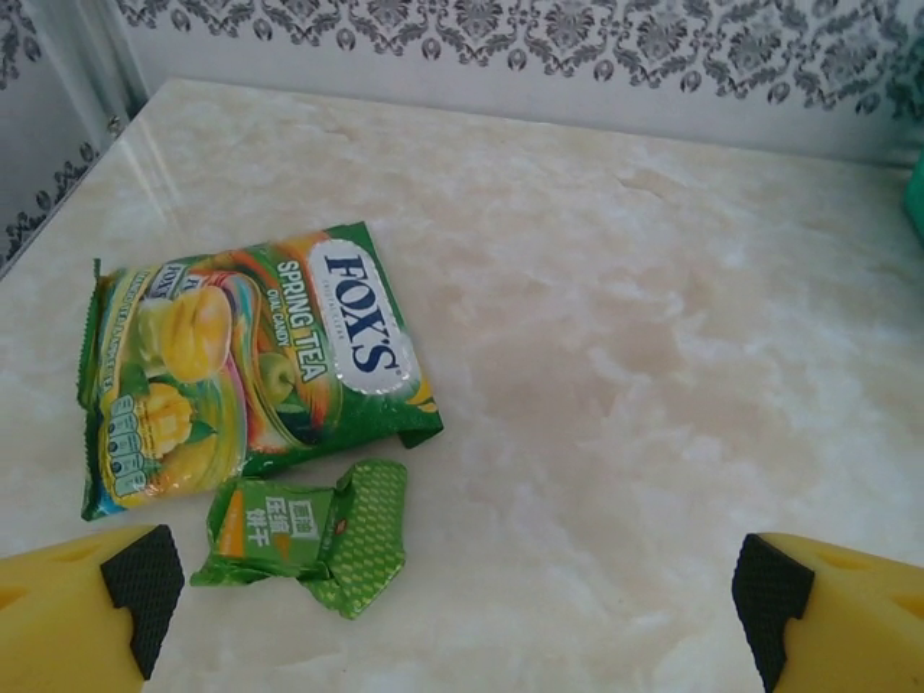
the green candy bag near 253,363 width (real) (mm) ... 147
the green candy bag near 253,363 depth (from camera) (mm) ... 254
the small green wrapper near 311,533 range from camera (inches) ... 8.6
